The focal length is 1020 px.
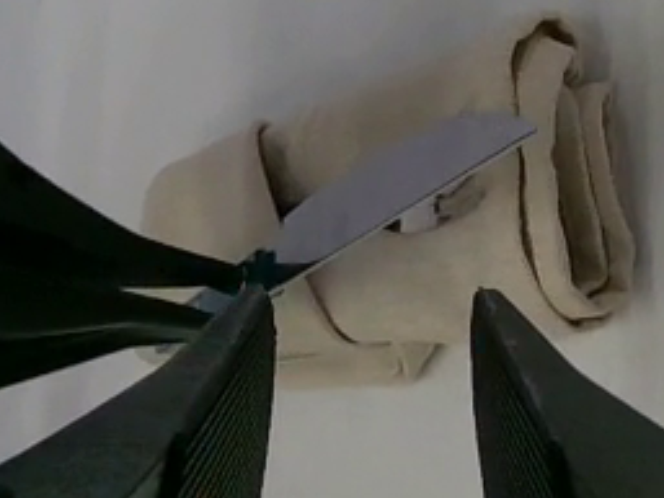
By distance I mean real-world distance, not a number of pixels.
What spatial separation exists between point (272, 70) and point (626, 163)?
0.183 m

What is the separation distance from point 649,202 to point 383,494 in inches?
5.43

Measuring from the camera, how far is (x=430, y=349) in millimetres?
301

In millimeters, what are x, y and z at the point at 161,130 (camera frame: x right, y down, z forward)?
(-80, -56, 479)

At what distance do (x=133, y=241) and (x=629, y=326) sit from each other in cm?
12.5

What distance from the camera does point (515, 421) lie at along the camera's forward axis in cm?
9.6

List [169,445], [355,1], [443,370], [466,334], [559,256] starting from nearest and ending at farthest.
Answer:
[169,445]
[559,256]
[466,334]
[443,370]
[355,1]

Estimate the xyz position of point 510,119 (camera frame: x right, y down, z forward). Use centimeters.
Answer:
(4.1, -2.9, 22.7)

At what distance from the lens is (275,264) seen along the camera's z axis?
25.4 centimetres

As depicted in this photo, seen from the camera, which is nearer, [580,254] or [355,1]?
[580,254]

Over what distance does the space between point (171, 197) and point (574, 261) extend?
0.208 meters

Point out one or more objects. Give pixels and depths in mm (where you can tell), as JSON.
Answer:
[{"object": "blade", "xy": [409, 184]}, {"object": "case", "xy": [577, 176], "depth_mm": 232}]

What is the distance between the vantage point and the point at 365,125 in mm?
302

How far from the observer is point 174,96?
469 mm

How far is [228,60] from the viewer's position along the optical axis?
1.388 feet

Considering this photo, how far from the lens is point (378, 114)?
297 millimetres

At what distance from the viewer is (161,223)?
0.408 m

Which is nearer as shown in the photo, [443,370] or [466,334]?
[466,334]
